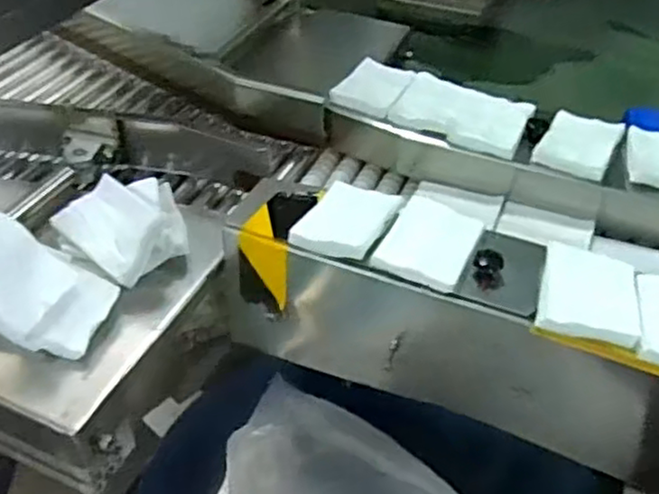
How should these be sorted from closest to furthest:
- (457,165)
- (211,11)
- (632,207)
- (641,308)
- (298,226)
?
(641,308) → (298,226) → (632,207) → (457,165) → (211,11)

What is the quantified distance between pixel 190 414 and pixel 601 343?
2.721 feet

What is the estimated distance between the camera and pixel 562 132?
0.705 m

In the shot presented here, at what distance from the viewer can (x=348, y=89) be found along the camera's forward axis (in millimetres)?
756

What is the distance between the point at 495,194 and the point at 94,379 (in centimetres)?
43.0

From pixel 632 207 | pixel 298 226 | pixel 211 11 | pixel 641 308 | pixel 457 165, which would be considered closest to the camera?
pixel 641 308

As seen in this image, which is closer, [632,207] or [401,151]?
[632,207]

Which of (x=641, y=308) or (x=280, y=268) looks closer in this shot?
(x=641, y=308)

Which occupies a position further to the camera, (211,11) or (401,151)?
(211,11)

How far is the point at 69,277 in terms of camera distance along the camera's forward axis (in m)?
0.555

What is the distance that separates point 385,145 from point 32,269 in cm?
39.3

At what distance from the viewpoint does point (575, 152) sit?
679mm

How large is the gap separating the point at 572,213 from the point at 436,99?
0.605ft

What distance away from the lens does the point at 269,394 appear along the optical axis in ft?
2.795

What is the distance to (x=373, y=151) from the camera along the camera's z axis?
78.1 cm

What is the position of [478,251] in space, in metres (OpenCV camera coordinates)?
(0.123, 0.004, 0.575)

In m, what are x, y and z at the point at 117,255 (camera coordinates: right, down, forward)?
(-0.176, 0.007, 0.580)

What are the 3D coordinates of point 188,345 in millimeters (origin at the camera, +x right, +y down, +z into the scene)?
(-299, 208, 1481)

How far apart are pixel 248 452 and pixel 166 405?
65.0 centimetres

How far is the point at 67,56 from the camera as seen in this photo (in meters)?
0.943

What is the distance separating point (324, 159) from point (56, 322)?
36.0 cm

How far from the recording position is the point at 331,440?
2.569ft

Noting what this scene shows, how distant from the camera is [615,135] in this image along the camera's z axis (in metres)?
0.703
